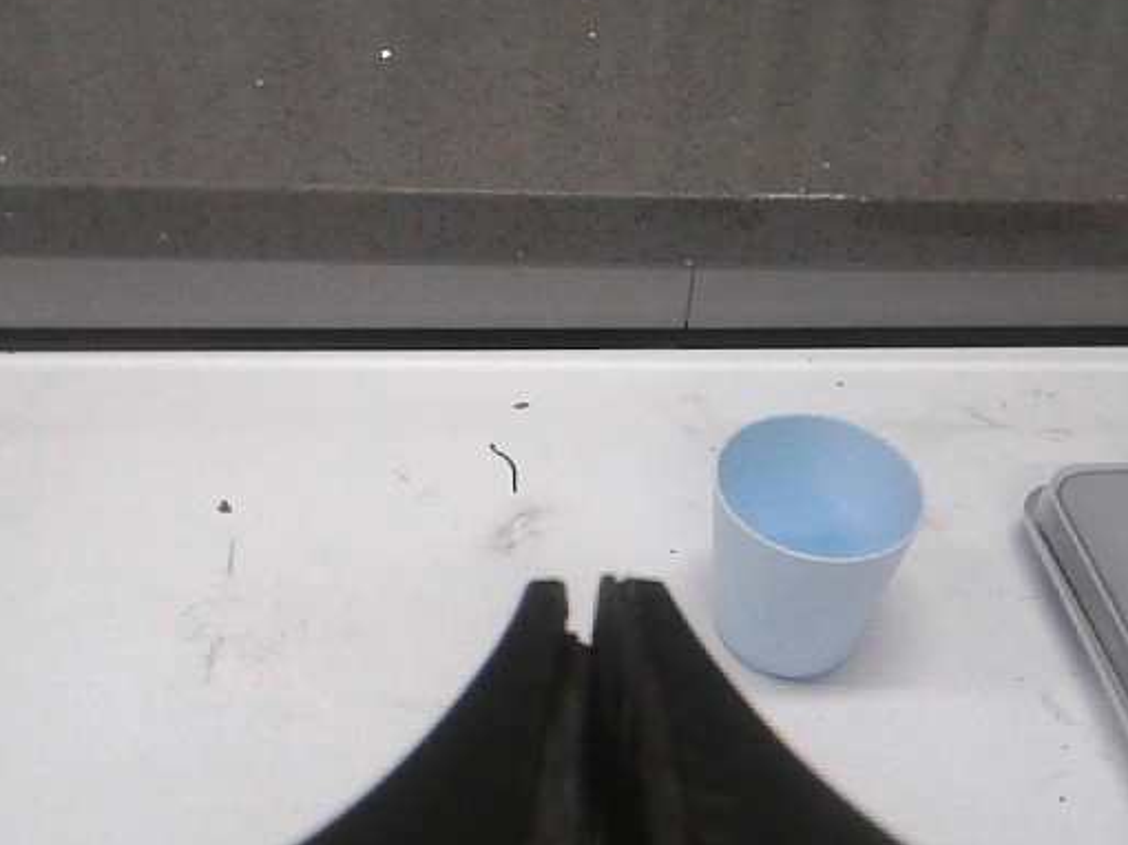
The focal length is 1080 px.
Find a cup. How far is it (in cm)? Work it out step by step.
Pixel: (817, 503)
Edges: (818, 414), (818, 673)
Size in the image = 673 − 414 = 259 px
Real size ≈ 10.0 cm
Distance from the camera = focal length × real size ÷ size in the image = 1080 × 10.0 ÷ 259 = 41.7 cm
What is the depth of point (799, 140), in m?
0.565
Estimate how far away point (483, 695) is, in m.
0.095
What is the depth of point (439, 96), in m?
0.583
